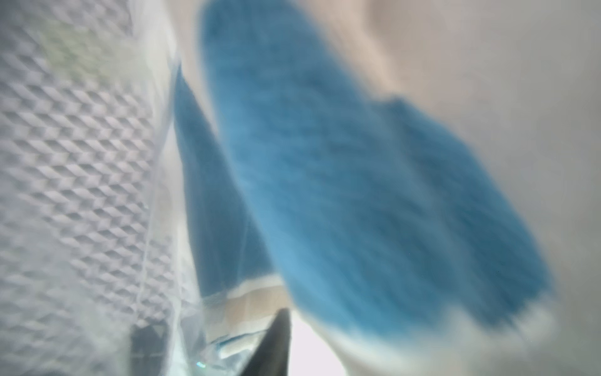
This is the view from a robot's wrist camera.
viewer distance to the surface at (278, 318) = 8.4 centimeters
